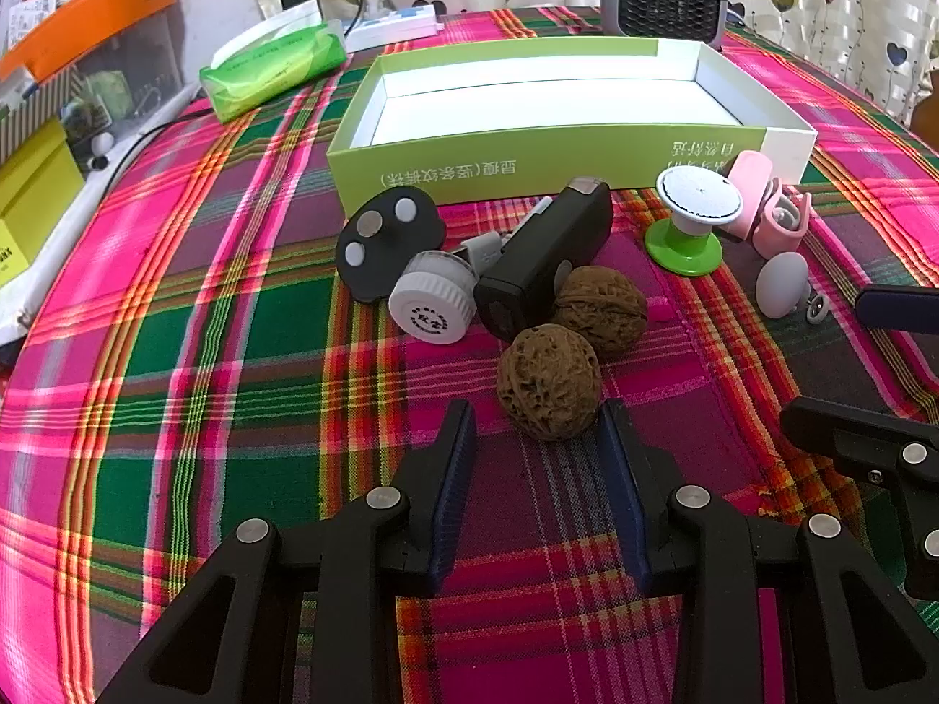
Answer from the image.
If you covered the half of the photo that doesn't show the green-footed white knob, which half would stay visible, left or right?

Right.

To pan the camera from the green-footed white knob toward the white round cap seen at (x=432, y=307), which way should it turn, left or right?

Left.

If the hand sits mid-frame, which side of it, left or right, has less room to spare because of the pink case seen at (x=771, y=214)?

Right.

Which vertical edge of the frame is not the closest one to the green tissue pack, left or right?

Right.

If you tore the picture into two strips with a vertical tear separating the white round cap seen at (x=432, y=307) from the green tissue pack, which strip would the green tissue pack be on, the right or left strip?

Left.

Pushed sideways the short way to the frame's border, which border does the pink case seen at (x=771, y=214) hit, right or left?

Right.

